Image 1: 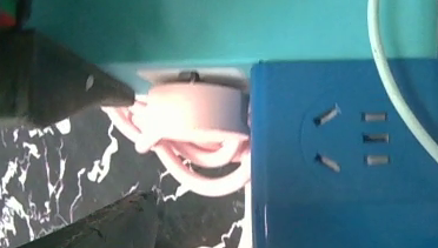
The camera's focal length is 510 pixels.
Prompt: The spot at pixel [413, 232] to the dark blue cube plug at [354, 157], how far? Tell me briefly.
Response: roughly 2.7cm

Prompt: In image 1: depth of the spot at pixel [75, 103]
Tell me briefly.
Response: 15.2cm or so.

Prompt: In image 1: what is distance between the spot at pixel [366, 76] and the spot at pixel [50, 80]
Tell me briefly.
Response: My estimate is 8.4cm.

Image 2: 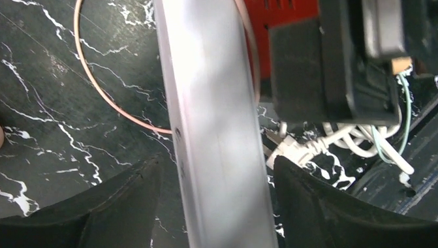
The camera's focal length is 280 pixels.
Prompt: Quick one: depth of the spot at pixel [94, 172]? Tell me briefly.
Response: Its depth is about 25.4cm.

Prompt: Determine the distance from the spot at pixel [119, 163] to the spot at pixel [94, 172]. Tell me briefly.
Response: I'd say 2.3cm.

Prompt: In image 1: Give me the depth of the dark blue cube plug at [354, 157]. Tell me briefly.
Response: Somewhere near 14.1cm.

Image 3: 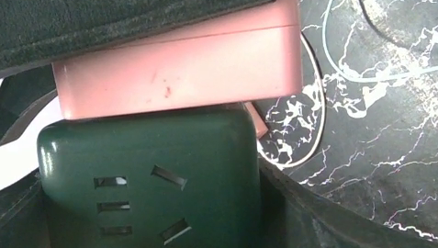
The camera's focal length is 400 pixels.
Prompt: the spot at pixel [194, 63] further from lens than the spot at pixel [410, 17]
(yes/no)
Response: No

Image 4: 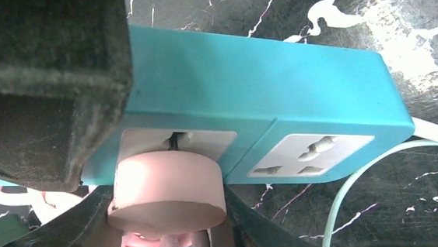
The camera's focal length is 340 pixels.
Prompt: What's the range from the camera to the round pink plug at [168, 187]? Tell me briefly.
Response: Its depth is about 9.3cm.

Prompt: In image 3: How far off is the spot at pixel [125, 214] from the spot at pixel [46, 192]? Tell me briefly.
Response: My estimate is 2.2cm.

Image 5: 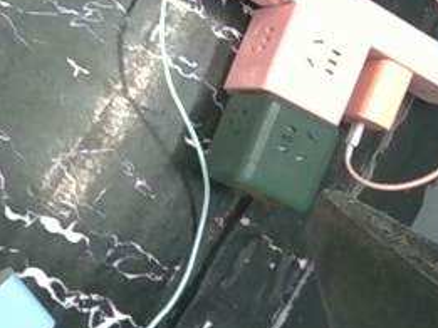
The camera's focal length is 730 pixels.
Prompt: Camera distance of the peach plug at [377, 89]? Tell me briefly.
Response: The depth is 49.2cm.

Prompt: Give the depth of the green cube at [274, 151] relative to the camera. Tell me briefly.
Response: It's about 43.8cm away.

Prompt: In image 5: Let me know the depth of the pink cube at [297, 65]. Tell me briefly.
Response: Approximately 44.9cm.

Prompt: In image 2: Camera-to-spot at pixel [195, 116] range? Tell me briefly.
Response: 10.3cm or so.

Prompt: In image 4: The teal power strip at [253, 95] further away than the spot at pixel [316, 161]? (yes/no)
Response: No

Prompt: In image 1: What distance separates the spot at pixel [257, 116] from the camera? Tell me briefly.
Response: 15.0cm, roughly.

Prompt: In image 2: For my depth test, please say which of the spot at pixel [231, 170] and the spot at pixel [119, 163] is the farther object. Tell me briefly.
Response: That's the spot at pixel [119, 163].

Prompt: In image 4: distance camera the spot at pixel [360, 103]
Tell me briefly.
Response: Depth: 11.2cm.

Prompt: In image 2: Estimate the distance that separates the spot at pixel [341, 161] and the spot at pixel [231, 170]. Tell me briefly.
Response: Straight line: 23.6cm.

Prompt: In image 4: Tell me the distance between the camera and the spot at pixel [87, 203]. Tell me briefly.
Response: About 10.2cm from the camera.

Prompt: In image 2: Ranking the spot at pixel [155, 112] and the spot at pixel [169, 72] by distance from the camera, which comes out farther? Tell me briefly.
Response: That's the spot at pixel [155, 112].

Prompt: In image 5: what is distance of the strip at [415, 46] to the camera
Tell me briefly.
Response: About 49.6cm from the camera.

